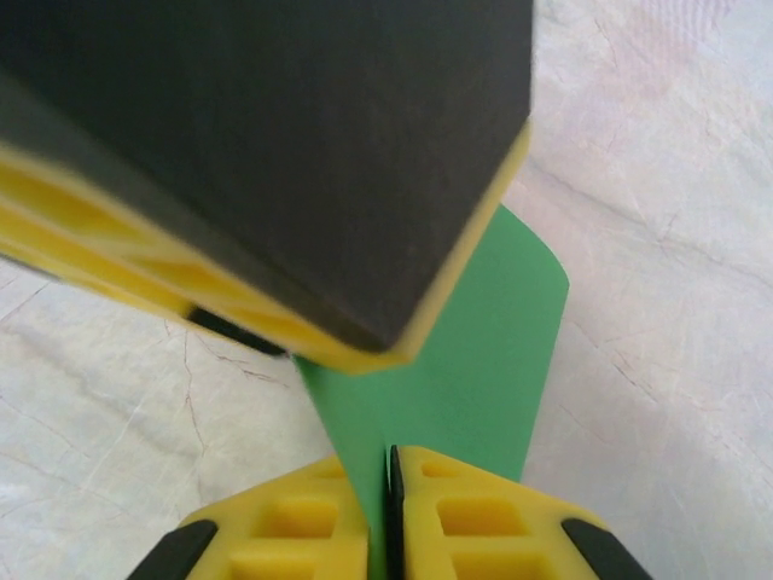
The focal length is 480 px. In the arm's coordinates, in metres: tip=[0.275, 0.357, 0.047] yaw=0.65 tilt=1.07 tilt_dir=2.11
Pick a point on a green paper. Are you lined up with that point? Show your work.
Green paper: at (465, 401)
Going straight down, the gripper lands at: (359, 504)
Offset right in the picture: about 0.031 m
Offset up in the picture: about 0.029 m
Picture right, in the arm's axes = (cos(yaw), sin(yaw)) = (cos(0.65), sin(0.65)) = (0.796, 0.605)
Picture up, in the arm's axes = (-sin(yaw), cos(yaw)) = (-0.605, 0.796)
Move = offset right * picture right + offset up * picture up = 0.031 * (0.796, 0.605) + 0.029 * (-0.605, 0.796) = (0.007, 0.042) m
New position = tip + move = (0.275, 0.357) + (0.007, 0.042) = (0.282, 0.399) m
Distance to move = sqrt(0.007^2 + 0.042^2) = 0.043 m
Lined up (within 0.02 m)? 0.043 >= 0.02, so no
